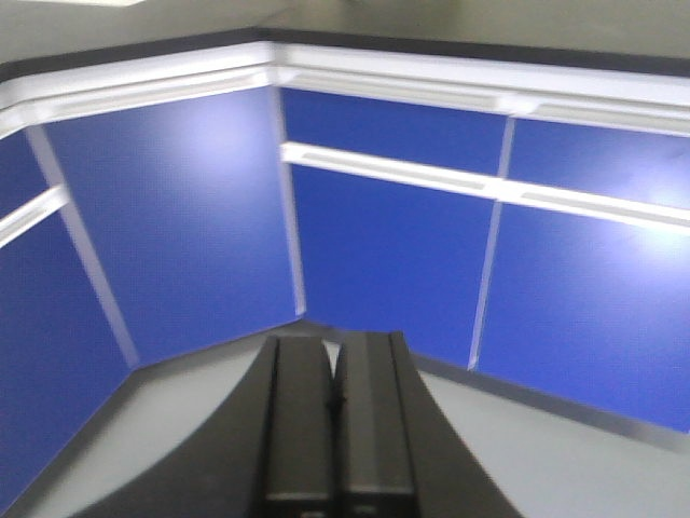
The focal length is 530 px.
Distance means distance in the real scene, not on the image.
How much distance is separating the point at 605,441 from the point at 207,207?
89.1cm

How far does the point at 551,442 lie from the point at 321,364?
1112mm

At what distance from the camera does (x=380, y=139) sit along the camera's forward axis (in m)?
0.883

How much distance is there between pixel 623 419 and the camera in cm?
108.5

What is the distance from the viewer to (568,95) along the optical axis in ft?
2.375

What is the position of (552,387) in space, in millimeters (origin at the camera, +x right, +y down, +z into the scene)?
(429, 299, 1053)

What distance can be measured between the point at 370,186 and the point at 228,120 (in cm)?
26.9

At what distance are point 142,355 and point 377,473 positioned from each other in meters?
1.139

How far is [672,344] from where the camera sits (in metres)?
0.880

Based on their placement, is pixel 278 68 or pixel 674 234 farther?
pixel 278 68

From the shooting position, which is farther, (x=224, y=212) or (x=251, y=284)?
(x=251, y=284)

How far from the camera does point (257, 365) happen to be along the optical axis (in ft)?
0.344

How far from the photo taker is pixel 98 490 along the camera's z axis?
1.027m

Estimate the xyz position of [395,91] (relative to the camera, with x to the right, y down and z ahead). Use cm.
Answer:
(9.5, -22.1, 81.8)

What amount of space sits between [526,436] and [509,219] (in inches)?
19.01

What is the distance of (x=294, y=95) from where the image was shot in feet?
2.942

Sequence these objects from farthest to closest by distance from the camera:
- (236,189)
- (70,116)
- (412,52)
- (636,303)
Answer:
(236,189)
(636,303)
(70,116)
(412,52)

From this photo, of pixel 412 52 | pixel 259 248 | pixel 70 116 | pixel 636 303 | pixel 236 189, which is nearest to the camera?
pixel 412 52

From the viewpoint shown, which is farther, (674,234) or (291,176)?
(291,176)

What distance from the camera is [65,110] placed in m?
0.796

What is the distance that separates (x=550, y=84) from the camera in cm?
71.9

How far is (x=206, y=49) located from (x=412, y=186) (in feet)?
1.294

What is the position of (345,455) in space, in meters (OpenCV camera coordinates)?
(0.002, 0.033, 0.080)
